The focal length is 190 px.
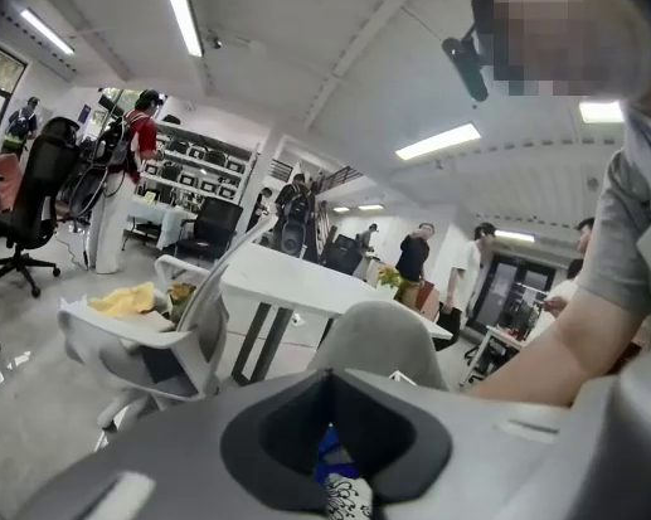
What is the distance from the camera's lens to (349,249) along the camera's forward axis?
8.152ft

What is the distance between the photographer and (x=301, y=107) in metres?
2.682

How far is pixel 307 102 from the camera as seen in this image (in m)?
2.525

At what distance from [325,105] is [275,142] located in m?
1.121

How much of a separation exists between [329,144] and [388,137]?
1163 mm

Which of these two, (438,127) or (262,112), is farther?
(262,112)

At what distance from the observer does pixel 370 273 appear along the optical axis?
475.2 centimetres

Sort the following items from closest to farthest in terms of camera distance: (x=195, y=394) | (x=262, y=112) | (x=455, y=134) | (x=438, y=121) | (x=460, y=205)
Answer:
(x=195, y=394), (x=455, y=134), (x=438, y=121), (x=262, y=112), (x=460, y=205)

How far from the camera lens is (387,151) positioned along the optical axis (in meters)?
3.129

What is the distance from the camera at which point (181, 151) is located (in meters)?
2.294

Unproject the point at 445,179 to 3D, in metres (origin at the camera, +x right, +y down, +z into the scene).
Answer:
(2.171, -1.511, 3.055)

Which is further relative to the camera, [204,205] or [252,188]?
[252,188]

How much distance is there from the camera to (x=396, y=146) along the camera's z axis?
2858mm

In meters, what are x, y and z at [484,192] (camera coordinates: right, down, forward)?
(2.800, -1.268, 2.749)

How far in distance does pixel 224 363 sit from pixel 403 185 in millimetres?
4513

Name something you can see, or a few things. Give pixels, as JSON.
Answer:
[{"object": "wheeled black office chair", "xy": [30, 197]}]

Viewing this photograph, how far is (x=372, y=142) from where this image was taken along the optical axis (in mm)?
3042

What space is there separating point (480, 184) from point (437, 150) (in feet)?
3.331
